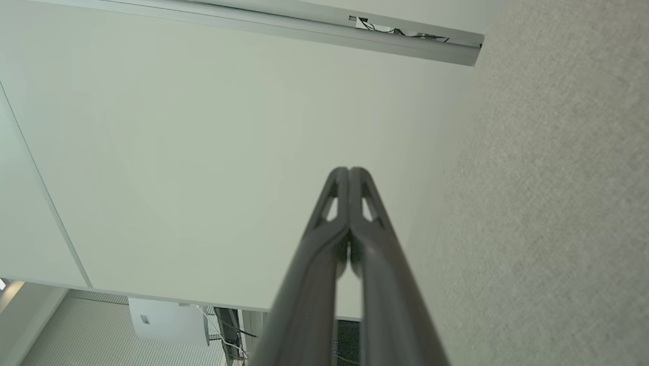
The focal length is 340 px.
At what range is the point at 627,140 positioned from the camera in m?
0.15

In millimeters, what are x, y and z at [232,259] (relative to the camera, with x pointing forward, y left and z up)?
(1102, 287, -238)

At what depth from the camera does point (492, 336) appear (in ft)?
0.80

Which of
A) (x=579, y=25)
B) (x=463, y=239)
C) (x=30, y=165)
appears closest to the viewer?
(x=579, y=25)

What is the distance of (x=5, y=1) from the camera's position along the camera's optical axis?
63.8 cm

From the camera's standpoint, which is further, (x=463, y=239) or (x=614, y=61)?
(x=463, y=239)

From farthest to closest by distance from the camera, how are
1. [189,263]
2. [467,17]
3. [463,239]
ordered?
[189,263]
[467,17]
[463,239]

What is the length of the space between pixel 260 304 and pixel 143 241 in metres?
0.45

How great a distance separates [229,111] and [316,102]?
196 millimetres

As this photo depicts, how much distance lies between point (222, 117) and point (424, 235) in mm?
532

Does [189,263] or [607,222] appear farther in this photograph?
[189,263]

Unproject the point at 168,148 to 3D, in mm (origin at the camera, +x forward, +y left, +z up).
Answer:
(838, 375, 84)

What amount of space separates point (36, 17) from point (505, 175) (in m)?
0.86

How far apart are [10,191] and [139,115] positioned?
516mm

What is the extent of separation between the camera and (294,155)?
0.82m

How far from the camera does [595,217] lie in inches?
6.34

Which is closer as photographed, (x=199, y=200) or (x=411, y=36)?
(x=411, y=36)

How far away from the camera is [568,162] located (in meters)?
0.18

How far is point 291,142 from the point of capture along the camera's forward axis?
794mm

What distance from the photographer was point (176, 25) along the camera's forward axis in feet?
2.11

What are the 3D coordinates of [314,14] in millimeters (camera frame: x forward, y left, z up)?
(607, 20, 314)

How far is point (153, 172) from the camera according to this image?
0.89 metres

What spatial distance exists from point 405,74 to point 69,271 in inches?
49.51
